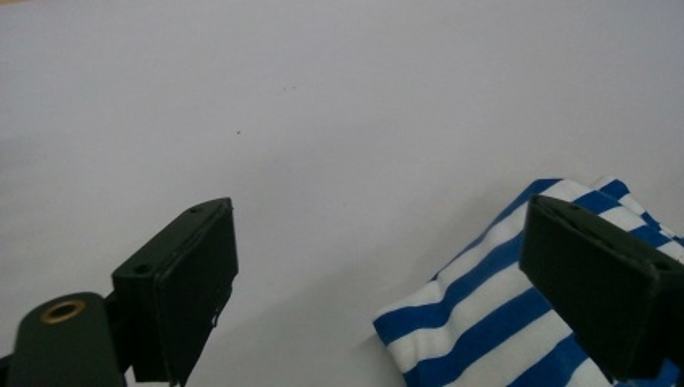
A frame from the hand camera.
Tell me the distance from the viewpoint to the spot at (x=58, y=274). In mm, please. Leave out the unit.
139
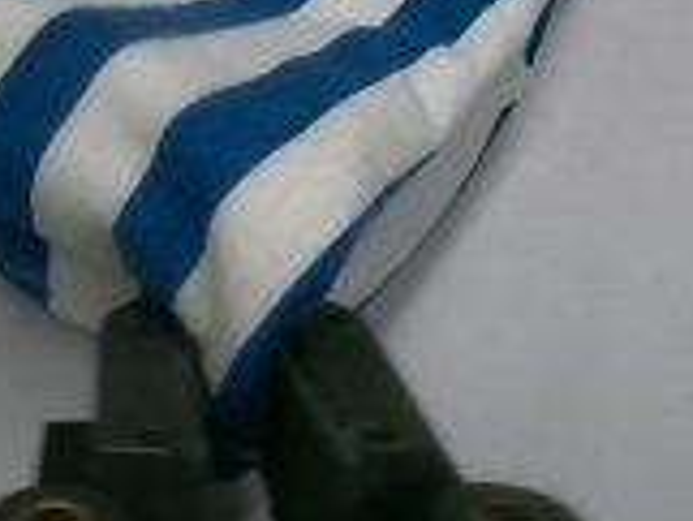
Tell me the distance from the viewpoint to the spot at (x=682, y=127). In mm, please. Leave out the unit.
158
